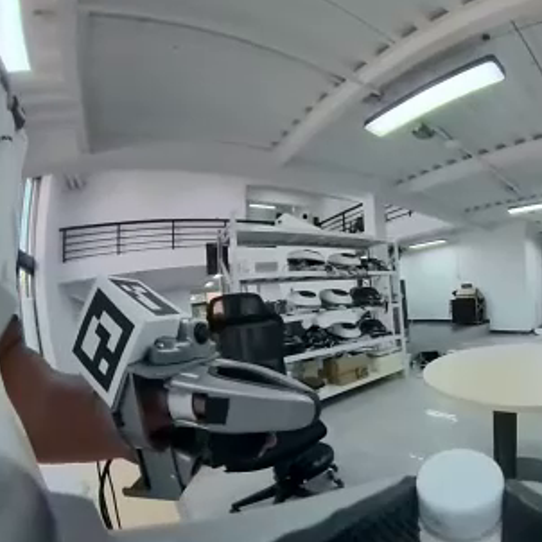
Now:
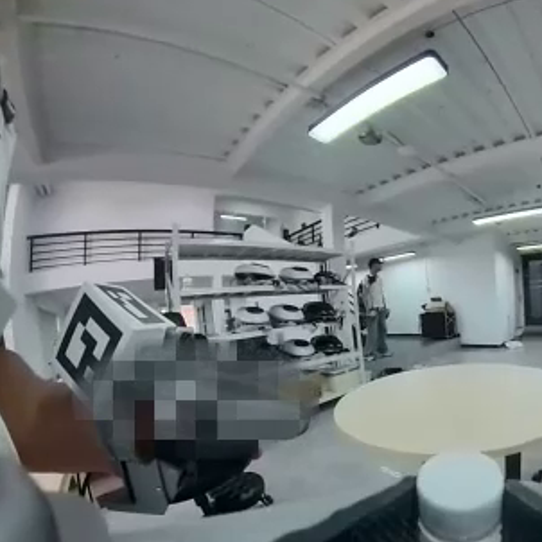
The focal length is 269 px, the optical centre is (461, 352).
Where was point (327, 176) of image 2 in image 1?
[369, 166]
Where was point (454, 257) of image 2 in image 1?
[485, 245]
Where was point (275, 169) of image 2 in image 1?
[320, 159]
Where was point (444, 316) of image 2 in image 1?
[474, 302]
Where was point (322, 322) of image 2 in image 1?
[369, 306]
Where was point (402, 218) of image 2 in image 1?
[438, 206]
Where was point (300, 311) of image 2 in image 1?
[348, 295]
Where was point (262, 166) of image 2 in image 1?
[308, 156]
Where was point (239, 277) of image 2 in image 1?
[292, 262]
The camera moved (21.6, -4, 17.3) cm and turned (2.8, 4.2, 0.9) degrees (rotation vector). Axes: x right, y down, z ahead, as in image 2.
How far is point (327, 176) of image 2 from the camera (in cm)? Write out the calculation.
In image 1: (369, 166)
Lens distortion: too large to triangulate
Depth by eye ≈ 267.2 cm
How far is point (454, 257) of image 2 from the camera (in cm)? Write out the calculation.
In image 1: (485, 245)
Lens distortion: small
With the camera's turn undone = (485, 245) rotated by (-2.8, -4.2, -0.9) degrees = (463, 260)
Parallax in x = 463 - 454 = 9 px, too small to triangulate
Depth by eye ≈ 518.1 cm
